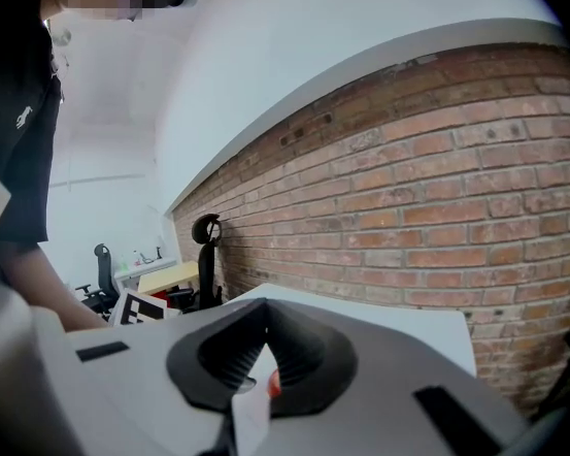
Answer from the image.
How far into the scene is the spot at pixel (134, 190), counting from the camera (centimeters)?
167.5 centimeters
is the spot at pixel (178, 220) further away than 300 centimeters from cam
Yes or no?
No
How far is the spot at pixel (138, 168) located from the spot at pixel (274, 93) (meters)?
2.607 meters
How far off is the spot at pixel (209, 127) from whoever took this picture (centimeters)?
64.6 centimeters
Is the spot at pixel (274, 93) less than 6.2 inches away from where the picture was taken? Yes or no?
No
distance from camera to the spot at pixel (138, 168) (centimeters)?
171.1 centimeters
